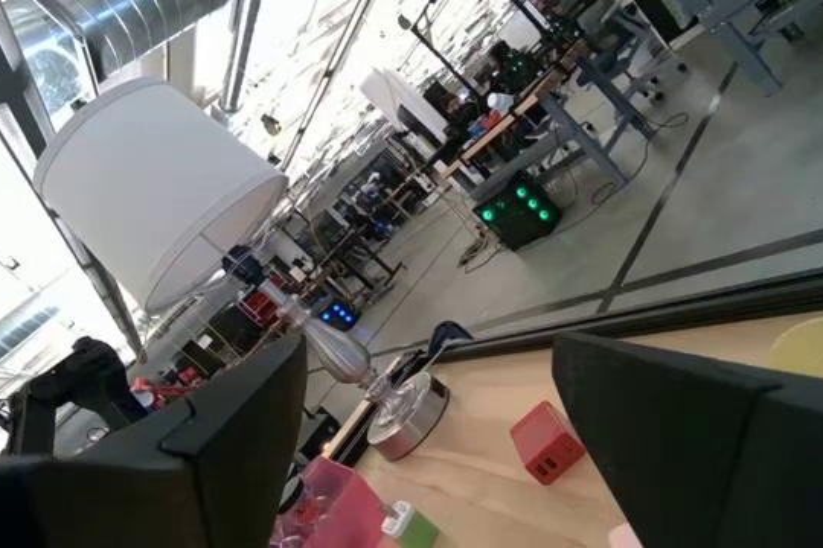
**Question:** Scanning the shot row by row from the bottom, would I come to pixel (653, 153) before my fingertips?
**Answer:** no

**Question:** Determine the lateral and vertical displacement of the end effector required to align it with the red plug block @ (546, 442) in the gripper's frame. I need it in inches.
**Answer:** 4.4 right, then 8.2 down

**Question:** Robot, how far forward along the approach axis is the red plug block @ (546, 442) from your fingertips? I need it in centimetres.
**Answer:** 22.4

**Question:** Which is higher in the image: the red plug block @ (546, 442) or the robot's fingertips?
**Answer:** the robot's fingertips

